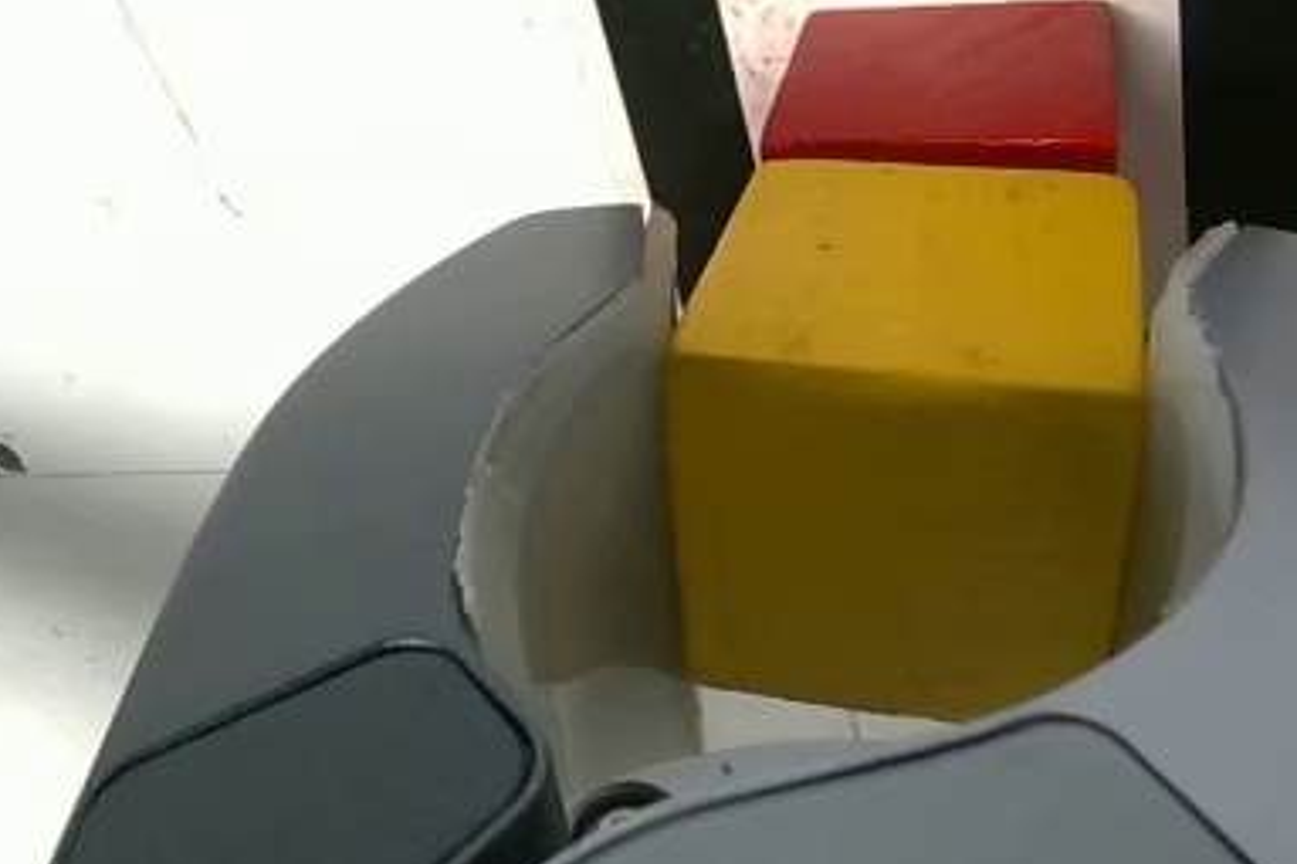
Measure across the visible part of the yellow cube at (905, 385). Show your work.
Physical span: about 5.2 cm
Edge pixels: (905, 167), (905, 713)
Span in pixels = 713 - 167 = 546 px
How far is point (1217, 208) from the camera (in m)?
0.19
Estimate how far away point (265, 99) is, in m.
0.22
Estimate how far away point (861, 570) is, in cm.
11.5
